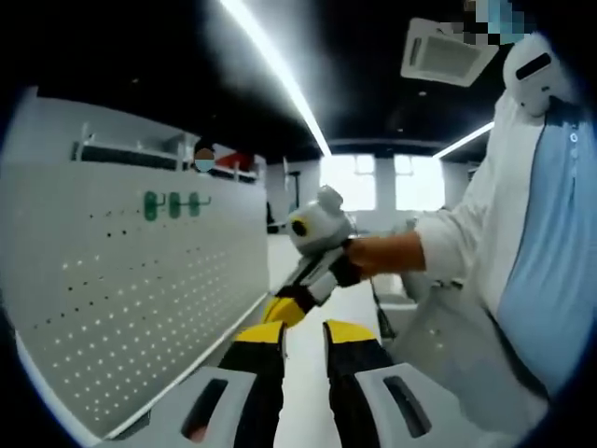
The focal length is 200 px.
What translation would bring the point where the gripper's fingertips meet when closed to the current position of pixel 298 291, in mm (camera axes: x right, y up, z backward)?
(-1, -17, -83)

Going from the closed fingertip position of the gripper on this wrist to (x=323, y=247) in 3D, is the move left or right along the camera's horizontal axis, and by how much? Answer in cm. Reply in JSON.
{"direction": "right", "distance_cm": 3.0}

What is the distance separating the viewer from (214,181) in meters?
0.387

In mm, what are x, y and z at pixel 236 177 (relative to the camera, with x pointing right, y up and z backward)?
(-1231, 961, -3500)

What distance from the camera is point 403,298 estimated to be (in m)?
1.107

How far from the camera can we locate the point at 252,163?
452.2 centimetres

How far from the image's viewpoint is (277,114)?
3.262m

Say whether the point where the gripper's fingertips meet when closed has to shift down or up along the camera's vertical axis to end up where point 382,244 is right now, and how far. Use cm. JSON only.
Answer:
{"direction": "up", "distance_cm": 2.9}

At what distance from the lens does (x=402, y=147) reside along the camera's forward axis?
4.655m

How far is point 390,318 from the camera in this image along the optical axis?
81.6cm

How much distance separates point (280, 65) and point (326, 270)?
2.265 metres

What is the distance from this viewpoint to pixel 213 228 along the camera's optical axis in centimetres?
39.3

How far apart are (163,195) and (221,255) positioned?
7.96 inches

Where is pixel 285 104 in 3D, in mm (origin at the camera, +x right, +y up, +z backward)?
(-279, 2142, -2920)

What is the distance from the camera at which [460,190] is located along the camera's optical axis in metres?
4.514

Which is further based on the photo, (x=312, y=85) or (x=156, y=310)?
(x=312, y=85)

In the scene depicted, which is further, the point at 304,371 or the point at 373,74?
the point at 373,74

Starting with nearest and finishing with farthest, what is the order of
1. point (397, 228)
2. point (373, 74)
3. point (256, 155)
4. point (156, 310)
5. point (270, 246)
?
1. point (156, 310)
2. point (270, 246)
3. point (373, 74)
4. point (256, 155)
5. point (397, 228)

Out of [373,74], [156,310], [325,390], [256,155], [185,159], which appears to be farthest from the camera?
[256,155]

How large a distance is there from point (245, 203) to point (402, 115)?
12.495 feet

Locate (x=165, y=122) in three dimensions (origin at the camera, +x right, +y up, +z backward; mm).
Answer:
(-2262, 1761, -2359)

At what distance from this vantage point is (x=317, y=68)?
76.80 inches

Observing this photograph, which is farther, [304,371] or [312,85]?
[312,85]

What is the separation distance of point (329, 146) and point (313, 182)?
3.605 feet

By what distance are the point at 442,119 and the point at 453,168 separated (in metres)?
2.635

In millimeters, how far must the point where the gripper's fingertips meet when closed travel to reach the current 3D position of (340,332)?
45

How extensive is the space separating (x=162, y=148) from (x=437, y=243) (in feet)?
11.499
